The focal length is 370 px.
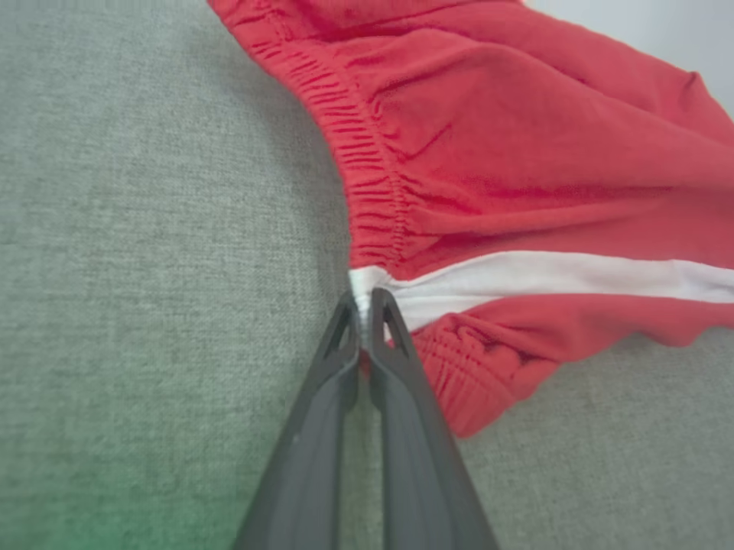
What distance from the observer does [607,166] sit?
138 millimetres

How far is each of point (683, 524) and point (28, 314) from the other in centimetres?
21.1

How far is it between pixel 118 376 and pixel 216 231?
0.047 meters

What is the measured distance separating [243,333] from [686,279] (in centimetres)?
18.3

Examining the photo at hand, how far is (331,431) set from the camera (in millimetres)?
64

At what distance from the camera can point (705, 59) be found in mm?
604

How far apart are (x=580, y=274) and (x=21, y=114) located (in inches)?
7.59

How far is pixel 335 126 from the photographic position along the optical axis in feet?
0.384

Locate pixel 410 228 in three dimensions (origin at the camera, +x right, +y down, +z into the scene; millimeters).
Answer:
(14, -15, 119)

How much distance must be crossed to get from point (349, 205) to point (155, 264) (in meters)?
0.057

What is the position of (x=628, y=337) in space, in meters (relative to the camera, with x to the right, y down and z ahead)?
(0.109, 0.026, 0.152)

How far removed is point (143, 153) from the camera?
4.49 inches

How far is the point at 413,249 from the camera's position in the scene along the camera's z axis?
12.0cm

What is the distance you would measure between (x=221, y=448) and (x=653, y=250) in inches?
6.98

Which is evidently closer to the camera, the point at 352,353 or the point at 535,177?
the point at 352,353

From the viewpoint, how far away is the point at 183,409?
8.4 cm

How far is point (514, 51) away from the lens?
4.89 inches

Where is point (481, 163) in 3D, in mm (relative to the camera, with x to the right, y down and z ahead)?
(40, -39, 132)

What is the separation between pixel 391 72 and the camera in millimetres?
122
